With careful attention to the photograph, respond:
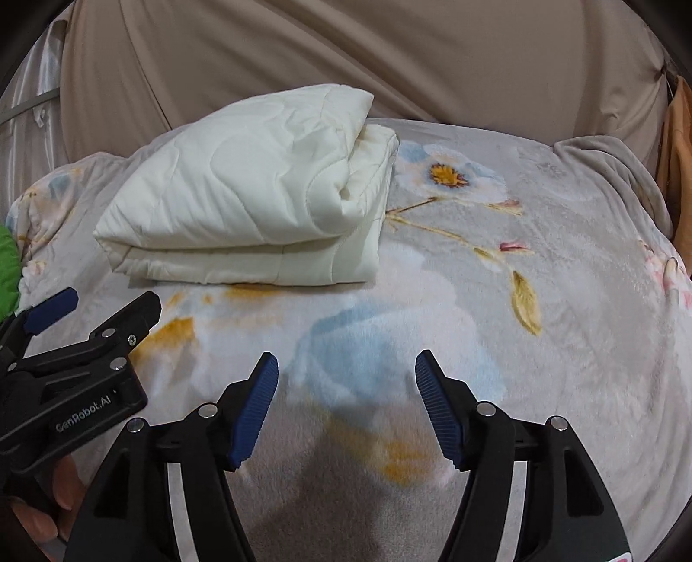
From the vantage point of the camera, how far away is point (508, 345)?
0.535ft

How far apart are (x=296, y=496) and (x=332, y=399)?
6.0 centimetres

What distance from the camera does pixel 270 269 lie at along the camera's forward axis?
18.2 centimetres

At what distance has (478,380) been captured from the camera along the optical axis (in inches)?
5.79

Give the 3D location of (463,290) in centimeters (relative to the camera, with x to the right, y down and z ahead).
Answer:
(9.0, 0.3, 19.7)

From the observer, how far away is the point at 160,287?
0.631 feet

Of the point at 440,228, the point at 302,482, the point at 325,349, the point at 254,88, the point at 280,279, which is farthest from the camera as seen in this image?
the point at 254,88

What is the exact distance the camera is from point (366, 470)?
0.368 ft

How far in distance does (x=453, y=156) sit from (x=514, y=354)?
33.2 cm

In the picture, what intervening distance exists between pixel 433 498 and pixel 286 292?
0.16m

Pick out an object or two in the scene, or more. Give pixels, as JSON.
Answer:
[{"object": "orange fabric", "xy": [677, 143]}]

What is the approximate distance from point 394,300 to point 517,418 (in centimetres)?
11.9

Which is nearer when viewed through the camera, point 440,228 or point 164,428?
point 164,428

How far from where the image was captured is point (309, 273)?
7.07 inches

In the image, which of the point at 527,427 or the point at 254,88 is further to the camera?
the point at 254,88

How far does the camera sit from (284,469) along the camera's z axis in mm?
111

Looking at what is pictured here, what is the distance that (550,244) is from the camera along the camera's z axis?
0.24 meters

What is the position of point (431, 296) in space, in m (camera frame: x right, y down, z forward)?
(0.061, 0.008, 0.192)
